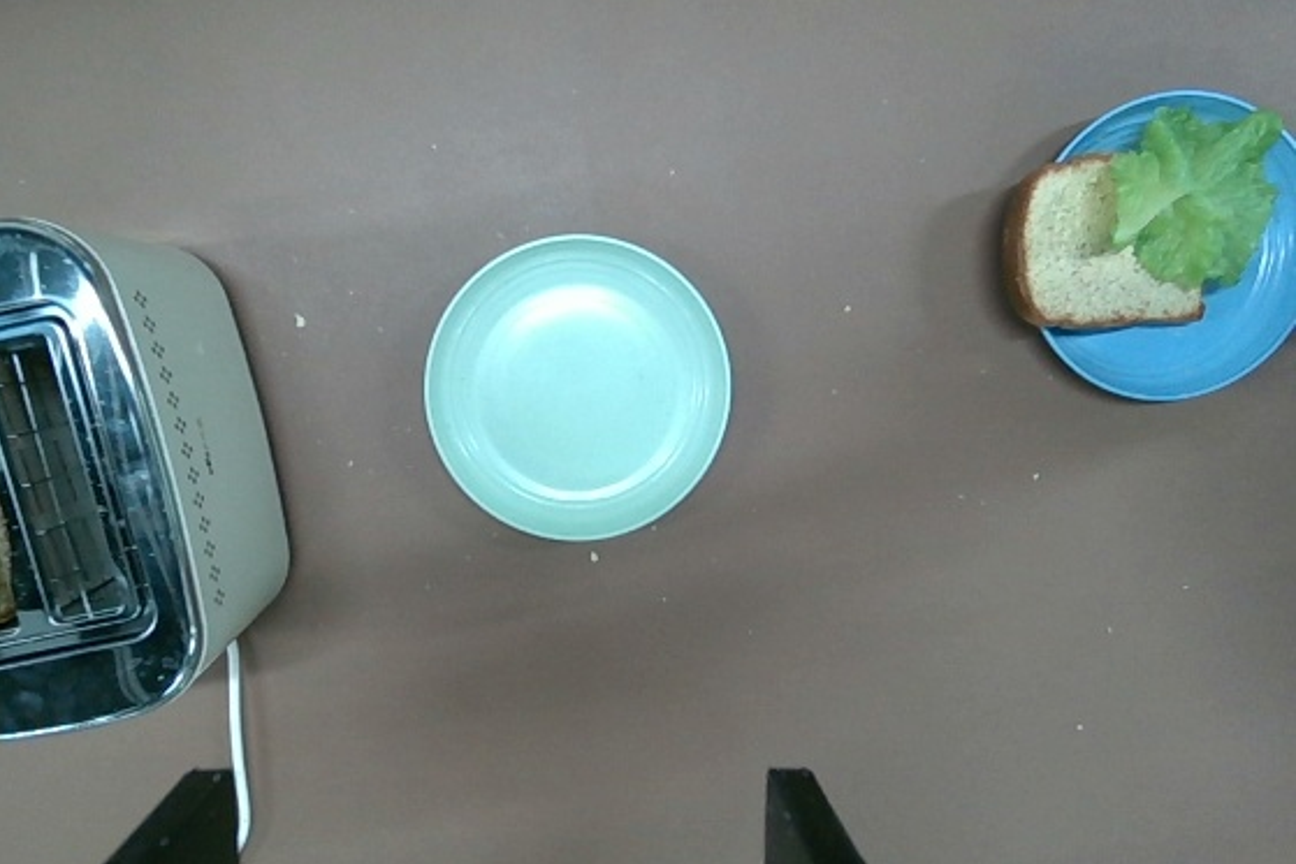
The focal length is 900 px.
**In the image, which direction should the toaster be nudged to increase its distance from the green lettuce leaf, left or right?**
Left

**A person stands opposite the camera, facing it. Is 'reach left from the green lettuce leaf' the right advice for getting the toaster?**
No

